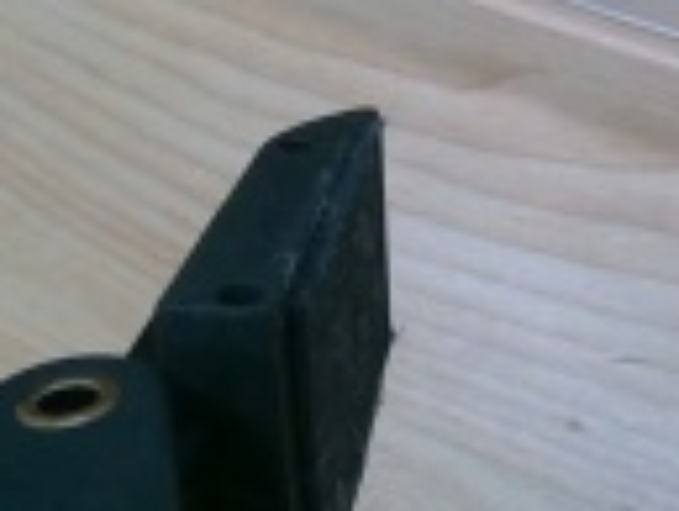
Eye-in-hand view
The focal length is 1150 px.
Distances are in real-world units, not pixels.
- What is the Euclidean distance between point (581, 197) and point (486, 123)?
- 2.9 centimeters
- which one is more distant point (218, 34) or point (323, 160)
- point (218, 34)
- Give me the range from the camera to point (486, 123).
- 23.9 centimeters
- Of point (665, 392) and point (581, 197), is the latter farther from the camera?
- yes
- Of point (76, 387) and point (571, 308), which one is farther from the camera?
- point (571, 308)
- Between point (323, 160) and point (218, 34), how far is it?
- 18.4 centimeters
